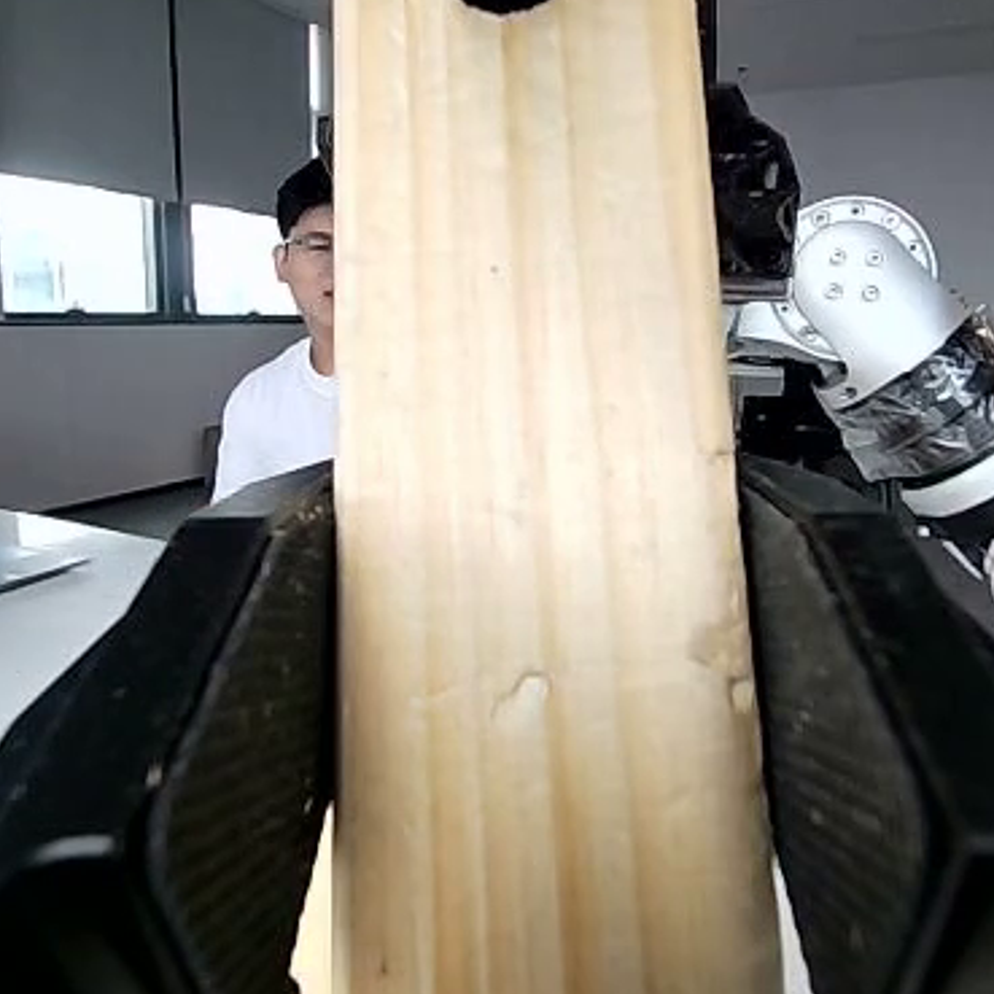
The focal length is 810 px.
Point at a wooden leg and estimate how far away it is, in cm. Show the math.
Position in the image: (553, 847)
Edge pixels: (340, 369), (723, 369)
Size in the image = 723 - 340 = 383 px
Real size ~ 3.9 cm
Distance = focal length * real size / size in the image = 810 * 3.9 / 383 = 8.2 cm
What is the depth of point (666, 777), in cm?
7.5
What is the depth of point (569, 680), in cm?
7.7
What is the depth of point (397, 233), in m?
0.085
